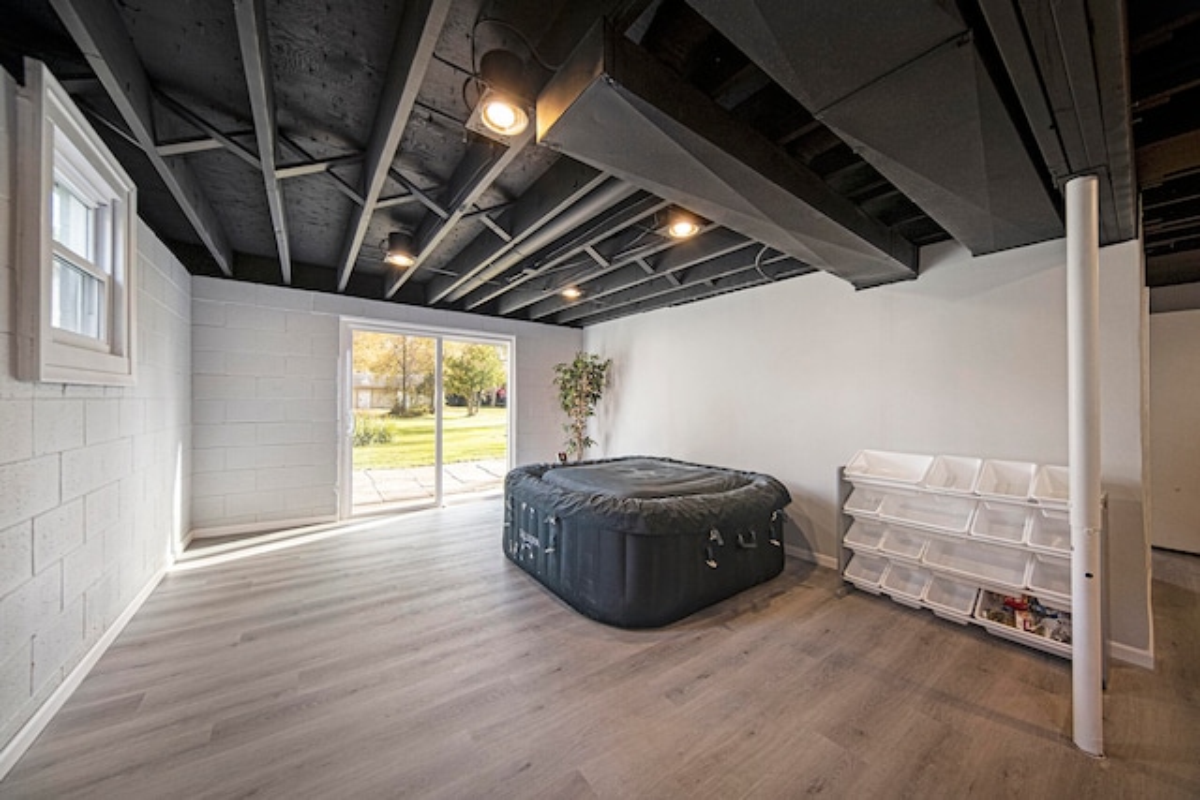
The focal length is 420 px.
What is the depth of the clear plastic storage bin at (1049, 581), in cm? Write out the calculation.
Edge pixels: (1059, 558), (1059, 605)
Physical span ≈ 24.8 cm
Span in the image = 605 - 558 = 47 px
Depth = focal length * physical span / span in the image = 420 * 24.8 / 47 = 221.6 cm
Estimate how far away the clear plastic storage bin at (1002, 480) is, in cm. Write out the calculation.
Edge pixels: (978, 477), (1034, 483)
Physical span ≈ 33.1 cm
Span in the image = sqrt((1034 - 978)^2 + (483 - 477)^2) = 56 px
Depth = focal length * physical span / span in the image = 420 * 33.1 / 56 = 248.2 cm
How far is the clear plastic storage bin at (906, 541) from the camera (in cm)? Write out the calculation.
Edge pixels: (882, 537), (924, 549)
Physical span ≈ 28.1 cm
Span in the image = sqrt((924 - 882)^2 + (549 - 537)^2) = 44 px
Depth = focal length * physical span / span in the image = 420 * 28.1 / 44 = 268.2 cm
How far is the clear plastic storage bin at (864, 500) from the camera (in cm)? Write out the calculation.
Edge pixels: (845, 502), (882, 502)
Physical span ≈ 25.5 cm
Span in the image = 882 - 845 = 37 px
Depth = focal length * physical span / span in the image = 420 * 25.5 / 37 = 289.5 cm
